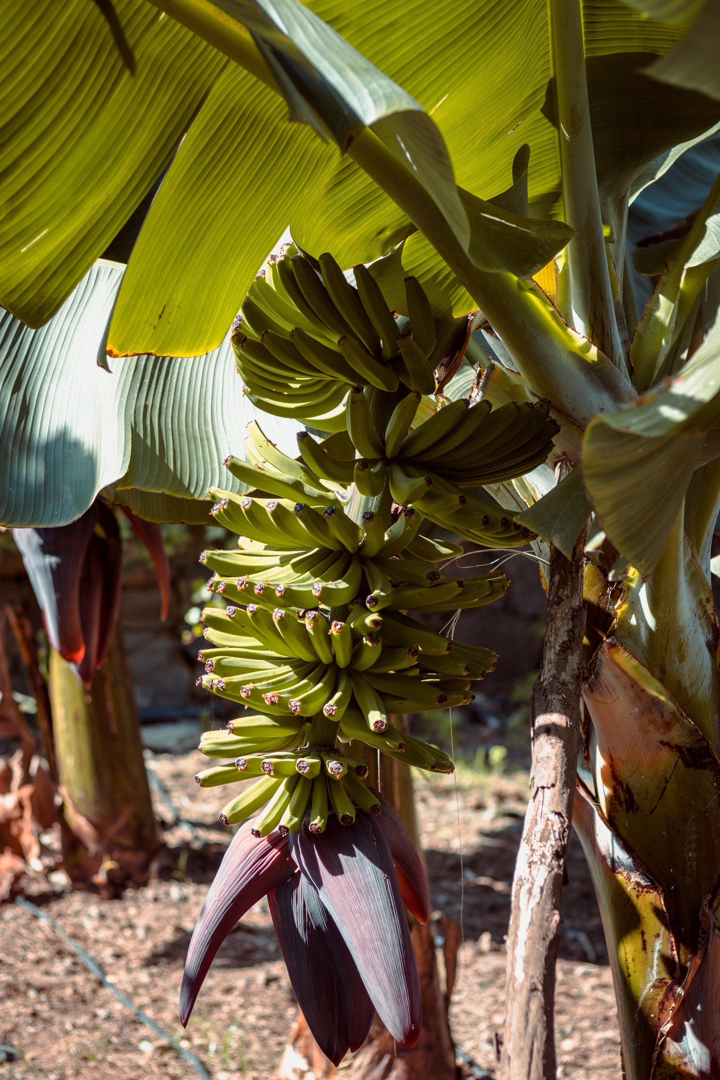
Side to side, the width of the green banana at (x=274, y=482) is about 3 cm.
The depth of the banana bunch at (x=325, y=498) is 140 cm.
The segment joining the purple banana bract at (x=327, y=923) and the green banana at (x=274, y=482) has a length of 54 cm.
